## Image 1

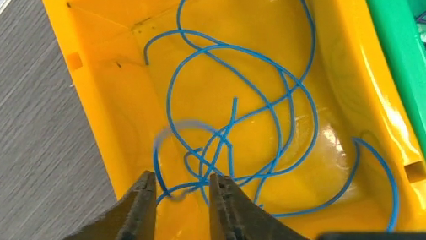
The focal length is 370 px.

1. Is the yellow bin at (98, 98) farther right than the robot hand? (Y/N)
N
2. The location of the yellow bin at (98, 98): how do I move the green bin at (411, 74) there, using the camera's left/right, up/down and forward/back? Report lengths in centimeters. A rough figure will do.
12 centimetres to the left / 1 centimetre down / 3 centimetres forward
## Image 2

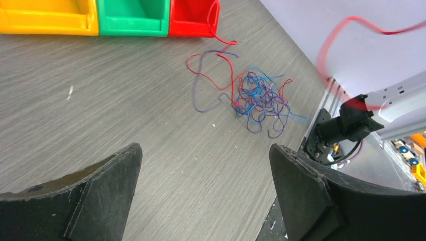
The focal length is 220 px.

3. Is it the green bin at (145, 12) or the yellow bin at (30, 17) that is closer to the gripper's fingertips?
the yellow bin
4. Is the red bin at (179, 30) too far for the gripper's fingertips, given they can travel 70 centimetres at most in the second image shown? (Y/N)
N
